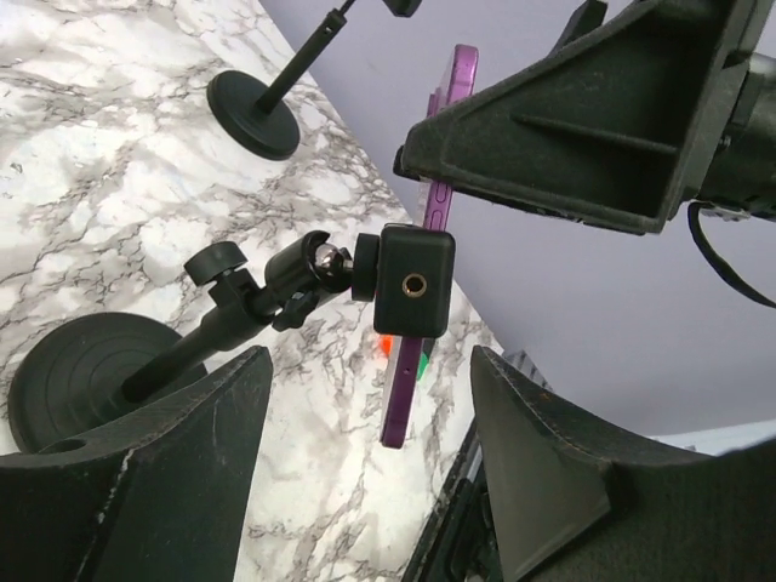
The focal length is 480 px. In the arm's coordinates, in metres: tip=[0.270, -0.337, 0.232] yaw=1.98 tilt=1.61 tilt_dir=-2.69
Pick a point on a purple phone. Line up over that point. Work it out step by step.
Purple phone: at (456, 85)
Going straight down, the gripper lands at: (108, 521)
Error right in the picture ≈ -0.020 m (measured parallel to the ground, though from here the point appears right of the landing spot)
Error up in the picture ≈ 0.067 m
Picture right, in the arm's axes = (cos(yaw), sin(yaw)) = (cos(1.98), sin(1.98)) = (-0.398, 0.917)
Picture up, in the arm's axes = (-sin(yaw), cos(yaw)) = (-0.917, -0.398)
Move = error right · picture right + error up · picture up = -0.020 · (-0.398, 0.917) + 0.067 · (-0.917, -0.398) = (-0.053, -0.045) m
Goal = tip + move = (0.270, -0.337) + (-0.053, -0.045) = (0.217, -0.382) m
Distance to move = √((-0.053)² + (-0.045)²) = 0.070 m
Already lined up (within 0.02 m)? 0.070 ≥ 0.02, so no
